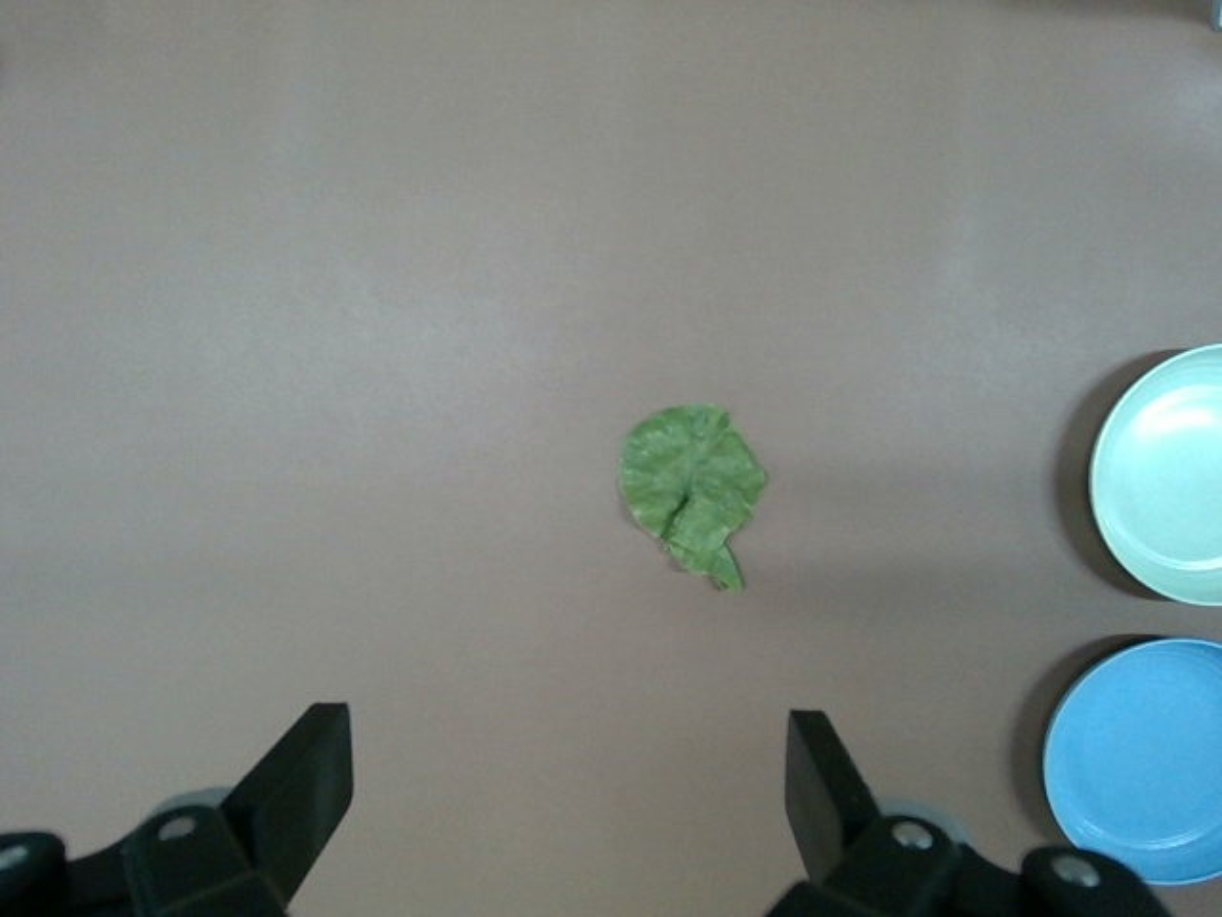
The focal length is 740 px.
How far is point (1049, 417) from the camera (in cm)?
57.6
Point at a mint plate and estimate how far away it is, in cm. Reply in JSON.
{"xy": [1167, 474], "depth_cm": 56.7}
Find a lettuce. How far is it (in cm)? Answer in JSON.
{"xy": [692, 486], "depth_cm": 57.4}
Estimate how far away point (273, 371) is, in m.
0.577
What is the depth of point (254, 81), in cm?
56.3
